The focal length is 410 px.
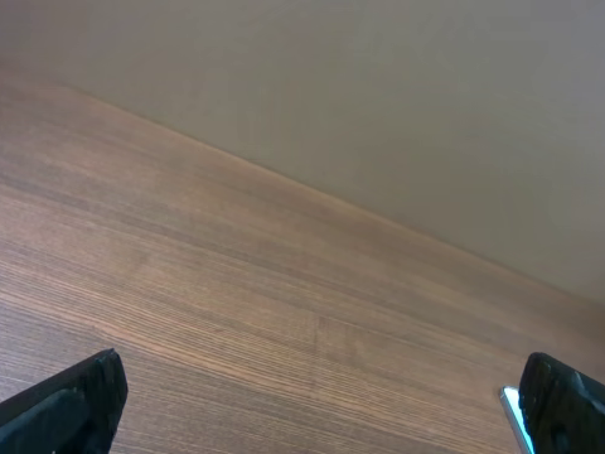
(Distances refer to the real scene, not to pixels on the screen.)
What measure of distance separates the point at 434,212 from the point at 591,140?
0.805 feet

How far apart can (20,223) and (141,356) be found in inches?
6.29

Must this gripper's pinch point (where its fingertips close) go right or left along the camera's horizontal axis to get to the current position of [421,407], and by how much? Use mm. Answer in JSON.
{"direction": "right", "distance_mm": 96}

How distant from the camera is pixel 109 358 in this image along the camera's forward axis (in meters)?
0.091

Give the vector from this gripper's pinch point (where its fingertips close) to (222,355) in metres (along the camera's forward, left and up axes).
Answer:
(0.215, 0.065, -0.062)

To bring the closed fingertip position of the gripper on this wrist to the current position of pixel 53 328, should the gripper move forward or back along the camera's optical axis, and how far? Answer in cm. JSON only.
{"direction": "forward", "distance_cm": 18.2}

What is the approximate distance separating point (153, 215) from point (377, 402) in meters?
0.277

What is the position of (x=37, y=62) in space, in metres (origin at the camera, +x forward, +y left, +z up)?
(0.571, 0.356, 0.222)

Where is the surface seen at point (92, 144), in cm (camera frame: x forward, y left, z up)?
(48.7, 24.1, 9.5)

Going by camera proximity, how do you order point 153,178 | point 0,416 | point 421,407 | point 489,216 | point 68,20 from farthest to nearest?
1. point 489,216
2. point 68,20
3. point 153,178
4. point 421,407
5. point 0,416

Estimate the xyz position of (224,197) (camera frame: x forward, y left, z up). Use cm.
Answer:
(50.4, 9.3, 3.6)

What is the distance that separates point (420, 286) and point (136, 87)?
0.467 m

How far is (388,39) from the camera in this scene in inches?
20.55

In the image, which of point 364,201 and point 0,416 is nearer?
point 0,416

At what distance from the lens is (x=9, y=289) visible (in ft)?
0.949

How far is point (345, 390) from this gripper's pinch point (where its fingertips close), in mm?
253

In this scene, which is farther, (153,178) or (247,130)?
(247,130)

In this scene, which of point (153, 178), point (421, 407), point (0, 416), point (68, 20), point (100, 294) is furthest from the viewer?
point (68, 20)

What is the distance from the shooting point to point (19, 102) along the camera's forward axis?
19.71 inches

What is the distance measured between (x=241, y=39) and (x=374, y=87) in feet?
0.612

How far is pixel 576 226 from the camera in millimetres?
629

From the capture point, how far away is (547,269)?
0.671 metres

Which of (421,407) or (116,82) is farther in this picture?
(116,82)

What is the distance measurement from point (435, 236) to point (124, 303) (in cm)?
49.1

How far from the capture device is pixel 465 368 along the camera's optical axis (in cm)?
40.5

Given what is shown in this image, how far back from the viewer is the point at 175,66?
56.0cm

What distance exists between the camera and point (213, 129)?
59.8 centimetres
